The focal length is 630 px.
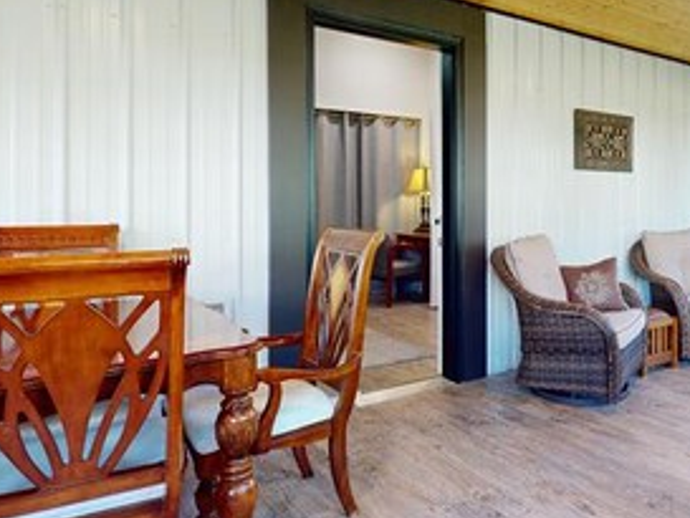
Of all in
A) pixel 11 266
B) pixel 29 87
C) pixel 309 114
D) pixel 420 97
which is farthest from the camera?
pixel 420 97

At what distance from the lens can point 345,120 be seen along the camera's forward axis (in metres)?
7.47

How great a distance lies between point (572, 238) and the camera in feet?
15.0

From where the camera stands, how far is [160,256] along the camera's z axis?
1.57 m

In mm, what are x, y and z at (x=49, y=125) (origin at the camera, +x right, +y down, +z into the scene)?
(-1174, -559, 2988)

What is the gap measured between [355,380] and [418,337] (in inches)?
120

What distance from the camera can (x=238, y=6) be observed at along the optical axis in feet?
10.9

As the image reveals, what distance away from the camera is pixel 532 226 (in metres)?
4.39

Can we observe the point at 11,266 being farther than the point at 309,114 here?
No

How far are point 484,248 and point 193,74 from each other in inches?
79.6

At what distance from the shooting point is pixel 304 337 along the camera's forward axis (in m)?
2.79

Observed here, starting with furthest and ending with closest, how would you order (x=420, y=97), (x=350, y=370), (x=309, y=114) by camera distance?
1. (x=420, y=97)
2. (x=309, y=114)
3. (x=350, y=370)

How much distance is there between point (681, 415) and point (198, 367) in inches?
104

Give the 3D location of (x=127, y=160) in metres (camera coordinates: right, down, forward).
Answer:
(-0.92, -0.44, 3.14)

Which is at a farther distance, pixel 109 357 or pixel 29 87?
pixel 29 87

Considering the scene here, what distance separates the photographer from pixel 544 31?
4380 millimetres

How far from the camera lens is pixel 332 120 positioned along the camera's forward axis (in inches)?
293

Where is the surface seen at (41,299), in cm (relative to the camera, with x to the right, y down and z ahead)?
(-61, 9, 151)

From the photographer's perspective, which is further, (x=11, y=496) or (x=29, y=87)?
(x=29, y=87)

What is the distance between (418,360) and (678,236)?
234cm

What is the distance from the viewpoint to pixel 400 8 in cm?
376

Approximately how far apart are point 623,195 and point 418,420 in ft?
8.97

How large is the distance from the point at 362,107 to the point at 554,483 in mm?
5674
